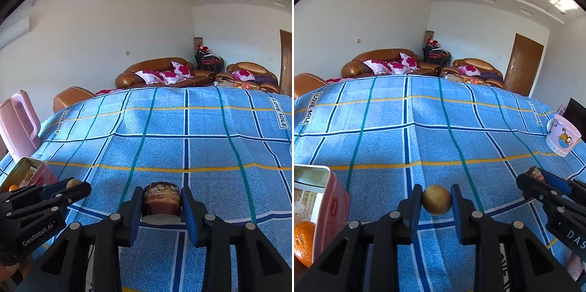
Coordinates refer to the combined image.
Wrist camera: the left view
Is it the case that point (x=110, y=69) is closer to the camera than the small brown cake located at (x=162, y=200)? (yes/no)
no
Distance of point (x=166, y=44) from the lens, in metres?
That's 2.665 metres.
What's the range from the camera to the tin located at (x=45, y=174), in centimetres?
Roughly 19.2 centimetres from the viewpoint.
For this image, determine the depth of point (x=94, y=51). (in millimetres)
That's 1868 millimetres.
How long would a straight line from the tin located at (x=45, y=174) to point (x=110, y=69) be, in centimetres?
253.2 centimetres
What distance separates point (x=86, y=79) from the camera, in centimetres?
Point (x=86, y=79) sits about 200.6 centimetres away.
